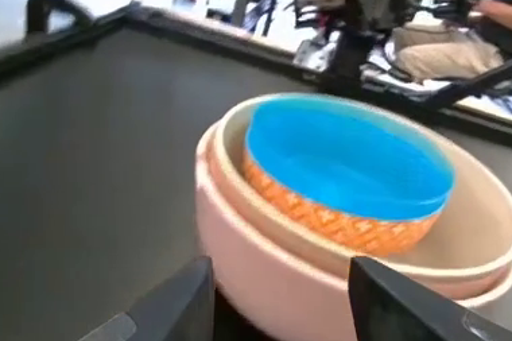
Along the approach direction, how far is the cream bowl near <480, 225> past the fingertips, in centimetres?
It's 12.9 cm.
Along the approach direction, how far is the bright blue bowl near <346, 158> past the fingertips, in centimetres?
It's 19.1 cm.
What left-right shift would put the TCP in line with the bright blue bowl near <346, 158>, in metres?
That's 0.061 m to the right.
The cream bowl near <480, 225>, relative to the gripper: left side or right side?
Pretty sure it's right.
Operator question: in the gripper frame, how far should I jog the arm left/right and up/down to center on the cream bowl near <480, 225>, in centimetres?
It's 12.4 cm to the right and 4.0 cm down in the gripper's frame.
